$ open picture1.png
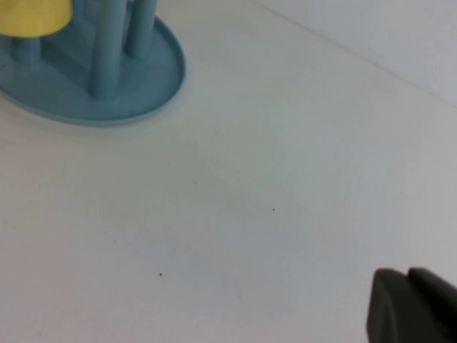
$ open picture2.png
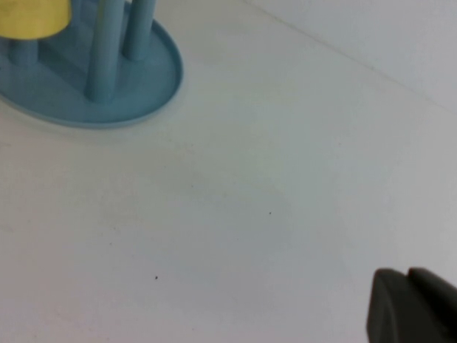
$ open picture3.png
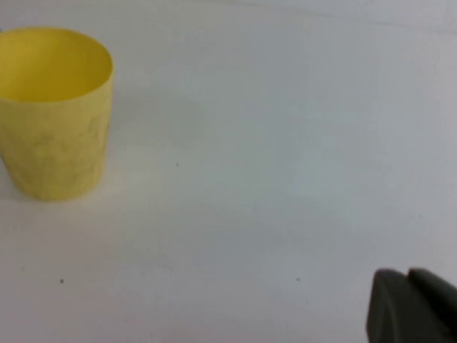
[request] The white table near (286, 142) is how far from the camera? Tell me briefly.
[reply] Around 38.4cm.
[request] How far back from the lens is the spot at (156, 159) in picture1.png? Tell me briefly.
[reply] Around 38.0cm.
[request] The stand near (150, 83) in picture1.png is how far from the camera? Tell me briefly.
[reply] That's 43.1cm.
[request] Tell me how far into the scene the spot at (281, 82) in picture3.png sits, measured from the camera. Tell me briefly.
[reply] Roughly 45.0cm.
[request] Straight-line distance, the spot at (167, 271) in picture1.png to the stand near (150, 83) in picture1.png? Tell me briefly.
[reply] About 19.2cm apart.
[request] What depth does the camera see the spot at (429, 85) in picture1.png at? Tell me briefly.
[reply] Looks like 59.2cm.
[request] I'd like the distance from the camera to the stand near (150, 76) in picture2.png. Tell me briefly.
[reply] About 44.1cm.
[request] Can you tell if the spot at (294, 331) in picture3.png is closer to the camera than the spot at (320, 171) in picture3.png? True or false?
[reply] true
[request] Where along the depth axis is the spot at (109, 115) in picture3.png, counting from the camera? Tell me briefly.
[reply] It's about 28.5cm away.
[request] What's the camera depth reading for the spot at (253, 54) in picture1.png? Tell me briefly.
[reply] Looks like 51.6cm.
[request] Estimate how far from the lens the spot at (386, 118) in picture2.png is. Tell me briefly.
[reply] Its depth is about 53.6cm.
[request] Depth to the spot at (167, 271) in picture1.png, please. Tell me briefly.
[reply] Close to 32.4cm.
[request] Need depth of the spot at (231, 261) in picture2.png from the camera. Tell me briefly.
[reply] That's 34.8cm.
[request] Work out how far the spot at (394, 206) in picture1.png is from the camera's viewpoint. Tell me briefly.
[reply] I'd estimate 44.1cm.
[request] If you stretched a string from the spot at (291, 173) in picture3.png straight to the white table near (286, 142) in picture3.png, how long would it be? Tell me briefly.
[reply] roughly 3.8cm
